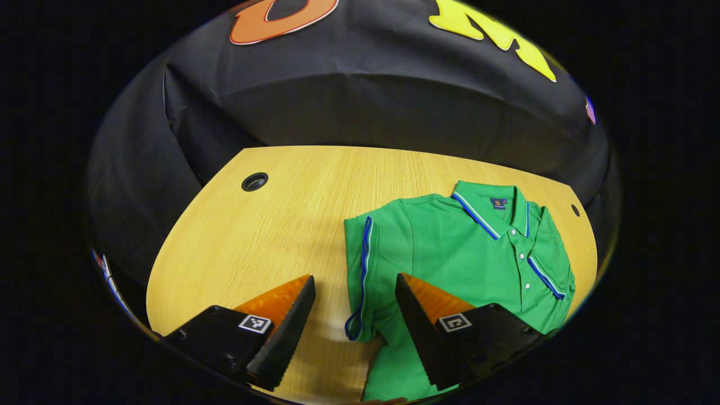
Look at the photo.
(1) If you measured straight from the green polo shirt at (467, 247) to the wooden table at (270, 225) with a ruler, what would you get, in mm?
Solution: about 252 mm
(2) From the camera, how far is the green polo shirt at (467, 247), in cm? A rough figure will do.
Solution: about 19 cm
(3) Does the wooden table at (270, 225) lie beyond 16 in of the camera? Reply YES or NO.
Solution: NO
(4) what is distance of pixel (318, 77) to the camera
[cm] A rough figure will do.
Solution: about 23 cm
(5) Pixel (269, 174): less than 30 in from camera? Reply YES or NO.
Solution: YES
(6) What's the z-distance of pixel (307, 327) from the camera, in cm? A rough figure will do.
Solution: about 13 cm
